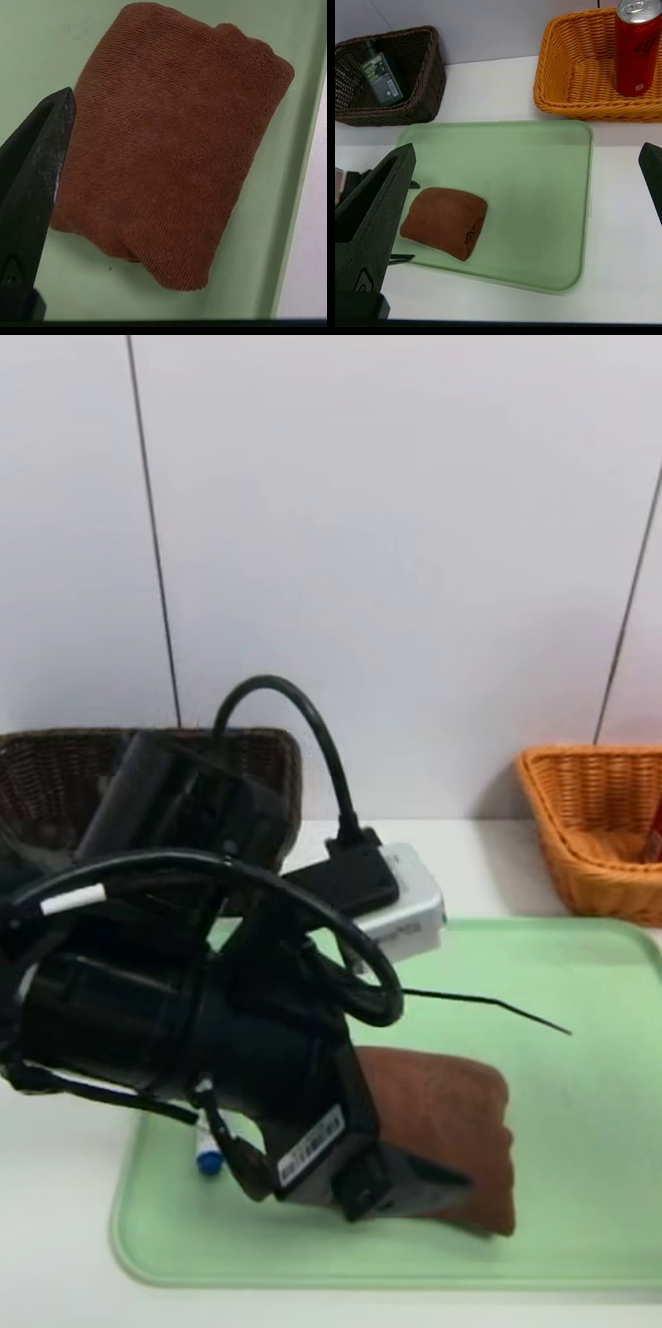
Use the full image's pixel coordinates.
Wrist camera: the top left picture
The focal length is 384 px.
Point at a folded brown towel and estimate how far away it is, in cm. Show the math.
Location: (172, 148)
Opposite edges: (111, 255), (208, 25)
Span in pixels = sqrt((208 - 111)**2 + (255 - 25)**2) = 250 px
True span ~ 11.1 cm
Depth = focal length * true span / span in pixels = 384 * 11.1 / 250 = 17.0 cm
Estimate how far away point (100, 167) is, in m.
0.16
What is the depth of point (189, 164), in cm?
16.1
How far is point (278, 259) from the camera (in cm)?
20.1
